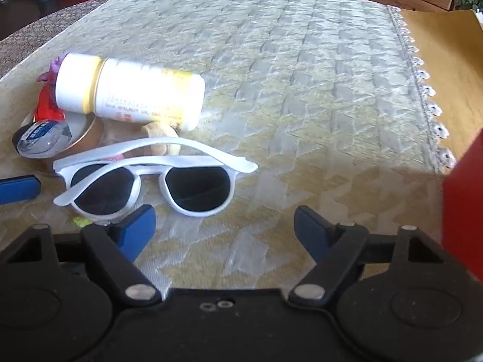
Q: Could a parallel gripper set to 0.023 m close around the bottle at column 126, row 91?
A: No.
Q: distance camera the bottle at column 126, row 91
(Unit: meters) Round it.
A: Roughly 0.18 m.
